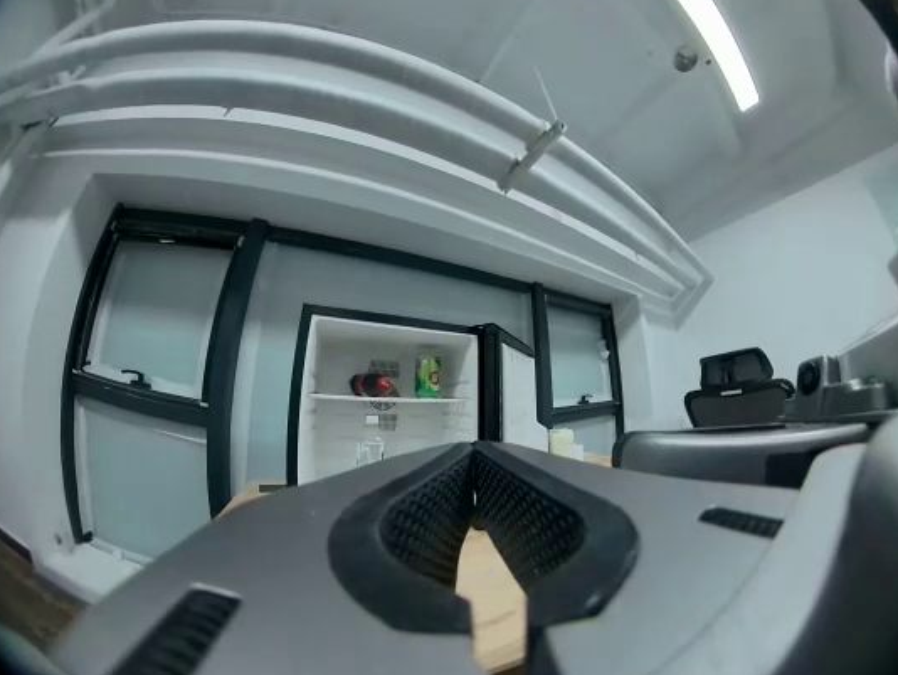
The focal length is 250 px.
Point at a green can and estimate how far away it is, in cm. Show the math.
Pixel: (426, 381)
Endpoints: (427, 356), (427, 398)
Apparent span = 398 − 356 = 42 px
True span ≈ 10.6 cm
Distance = focal length × true span / apparent span = 250 × 10.6 / 42 = 63.1 cm
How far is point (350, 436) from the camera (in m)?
0.599
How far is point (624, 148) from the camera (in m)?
1.986
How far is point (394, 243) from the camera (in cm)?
126.5
